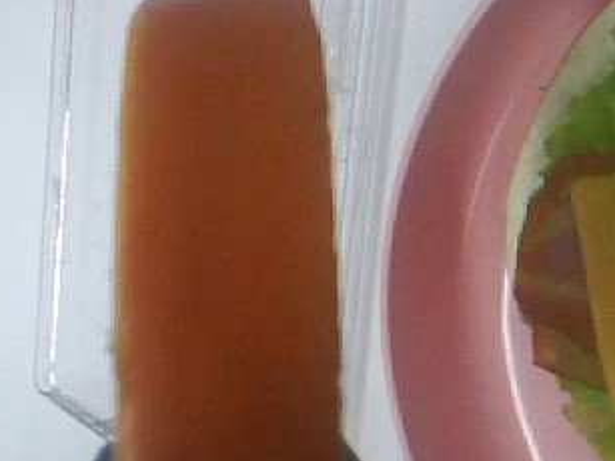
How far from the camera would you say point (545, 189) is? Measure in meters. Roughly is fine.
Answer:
0.24 meters
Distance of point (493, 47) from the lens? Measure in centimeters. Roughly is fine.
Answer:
26 centimeters
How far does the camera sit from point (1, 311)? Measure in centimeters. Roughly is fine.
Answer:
54 centimeters
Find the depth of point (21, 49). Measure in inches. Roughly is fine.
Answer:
20 inches
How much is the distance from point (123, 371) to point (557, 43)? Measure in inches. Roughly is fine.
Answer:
8 inches
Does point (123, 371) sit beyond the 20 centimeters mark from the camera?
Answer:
no
